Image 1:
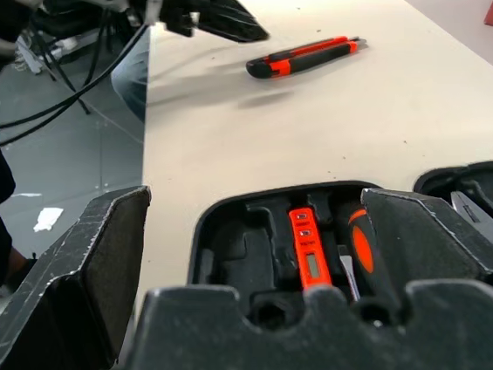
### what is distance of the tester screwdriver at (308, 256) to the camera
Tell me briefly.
219 millimeters or so.

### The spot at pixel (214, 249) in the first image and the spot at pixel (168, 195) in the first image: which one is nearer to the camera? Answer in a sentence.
It looks like the spot at pixel (214, 249) in the first image is nearer.

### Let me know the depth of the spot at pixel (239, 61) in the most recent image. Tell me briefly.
Close to 439 millimeters.

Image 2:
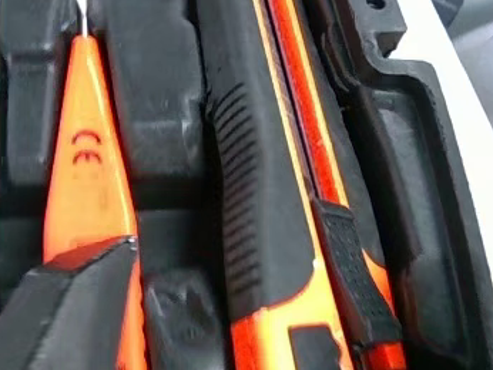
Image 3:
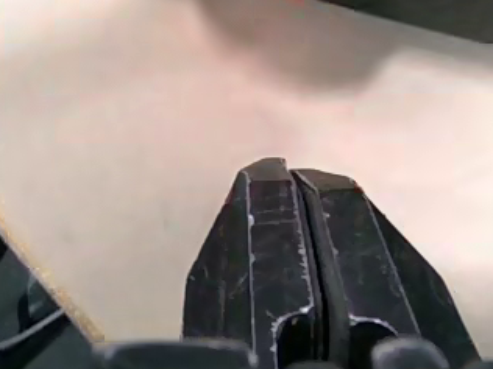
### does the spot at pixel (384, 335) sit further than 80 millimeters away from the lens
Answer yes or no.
no

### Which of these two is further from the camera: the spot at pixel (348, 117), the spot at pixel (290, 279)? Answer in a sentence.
The spot at pixel (348, 117) is more distant.

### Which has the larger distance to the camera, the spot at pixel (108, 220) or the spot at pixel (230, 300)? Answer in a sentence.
I'd go with the spot at pixel (108, 220).

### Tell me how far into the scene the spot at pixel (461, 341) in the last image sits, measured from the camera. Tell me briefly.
63 millimeters from the camera.

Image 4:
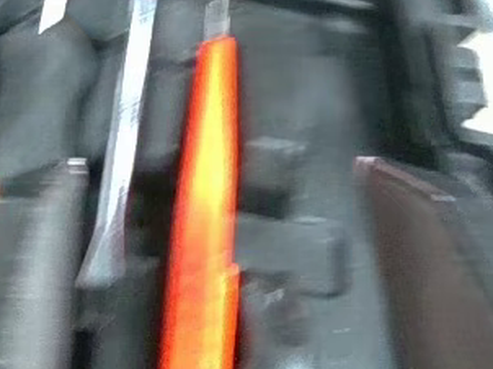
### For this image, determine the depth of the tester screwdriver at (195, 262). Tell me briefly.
133 millimeters, roughly.

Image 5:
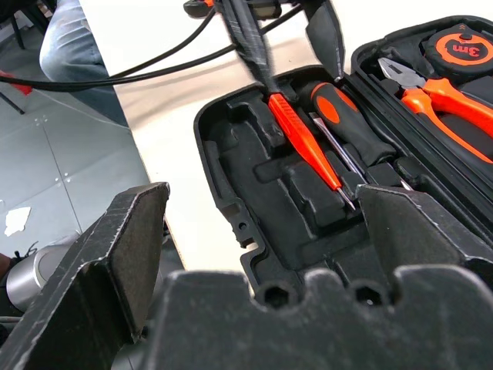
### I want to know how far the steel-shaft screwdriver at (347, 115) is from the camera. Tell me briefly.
Approximately 237 millimeters.

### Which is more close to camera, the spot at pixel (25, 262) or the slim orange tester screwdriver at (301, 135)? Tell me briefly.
Should be the slim orange tester screwdriver at (301, 135).

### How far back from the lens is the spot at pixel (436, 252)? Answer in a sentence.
That's 64 millimeters.

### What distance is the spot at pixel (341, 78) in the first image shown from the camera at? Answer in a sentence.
I'd estimate 390 millimeters.

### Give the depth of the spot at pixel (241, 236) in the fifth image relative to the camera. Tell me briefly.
Approximately 189 millimeters.

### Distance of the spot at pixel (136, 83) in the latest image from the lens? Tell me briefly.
Approximately 334 millimeters.

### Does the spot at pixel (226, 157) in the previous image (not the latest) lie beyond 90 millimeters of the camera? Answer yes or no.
yes

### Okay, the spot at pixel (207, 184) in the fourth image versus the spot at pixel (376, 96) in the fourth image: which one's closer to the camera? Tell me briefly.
Closer: the spot at pixel (207, 184) in the fourth image

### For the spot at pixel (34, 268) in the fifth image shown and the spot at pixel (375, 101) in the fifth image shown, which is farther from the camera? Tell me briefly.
The spot at pixel (34, 268) in the fifth image shown.

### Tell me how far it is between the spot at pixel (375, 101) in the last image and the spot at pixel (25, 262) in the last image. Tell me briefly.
About 413 millimeters.

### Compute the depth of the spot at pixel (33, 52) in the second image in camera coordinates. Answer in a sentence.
I'd say 124 millimeters.

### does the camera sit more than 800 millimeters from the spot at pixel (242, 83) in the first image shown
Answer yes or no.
no

